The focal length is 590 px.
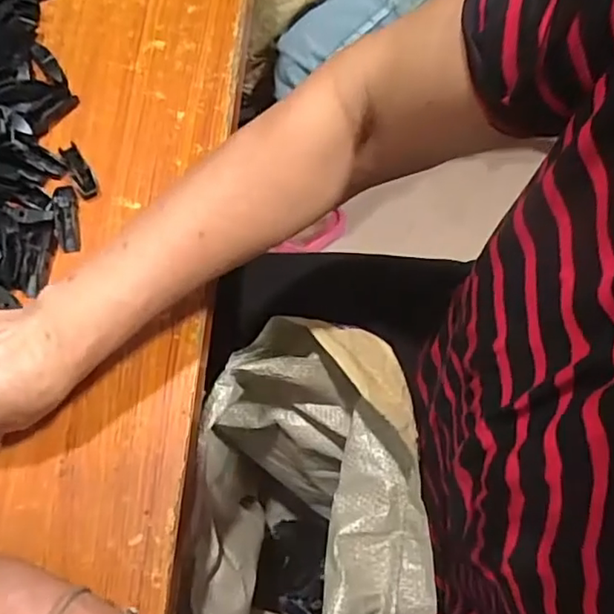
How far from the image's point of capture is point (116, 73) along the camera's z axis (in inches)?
20.61

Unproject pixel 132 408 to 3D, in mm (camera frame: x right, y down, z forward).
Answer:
(-125, 74, 422)

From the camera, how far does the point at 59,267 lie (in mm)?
464

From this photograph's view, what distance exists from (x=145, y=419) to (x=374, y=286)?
255mm

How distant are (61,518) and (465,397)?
0.921ft

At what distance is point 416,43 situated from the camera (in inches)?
12.13

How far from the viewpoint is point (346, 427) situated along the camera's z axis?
55.2cm

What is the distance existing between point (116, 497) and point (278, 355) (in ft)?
0.611

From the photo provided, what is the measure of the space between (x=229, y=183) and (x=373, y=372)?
0.208m

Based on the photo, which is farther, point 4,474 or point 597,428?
point 4,474

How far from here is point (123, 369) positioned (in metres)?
0.432

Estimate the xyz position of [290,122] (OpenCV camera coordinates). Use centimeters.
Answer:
(-0.9, -10.5, 34.3)

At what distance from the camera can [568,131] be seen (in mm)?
264

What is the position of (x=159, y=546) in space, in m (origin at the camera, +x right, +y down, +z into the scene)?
(-0.099, 0.162, 0.389)

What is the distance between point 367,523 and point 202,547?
0.146 metres

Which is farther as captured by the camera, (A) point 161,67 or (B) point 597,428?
(A) point 161,67

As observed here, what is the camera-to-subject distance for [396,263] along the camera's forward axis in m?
0.595

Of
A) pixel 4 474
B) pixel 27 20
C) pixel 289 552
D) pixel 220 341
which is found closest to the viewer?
pixel 4 474

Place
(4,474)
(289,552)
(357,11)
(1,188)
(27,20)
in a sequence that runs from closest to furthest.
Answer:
1. (4,474)
2. (1,188)
3. (27,20)
4. (357,11)
5. (289,552)

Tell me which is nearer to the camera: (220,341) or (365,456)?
(365,456)

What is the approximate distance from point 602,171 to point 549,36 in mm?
59

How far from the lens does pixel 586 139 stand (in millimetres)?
251

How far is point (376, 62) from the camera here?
0.323m
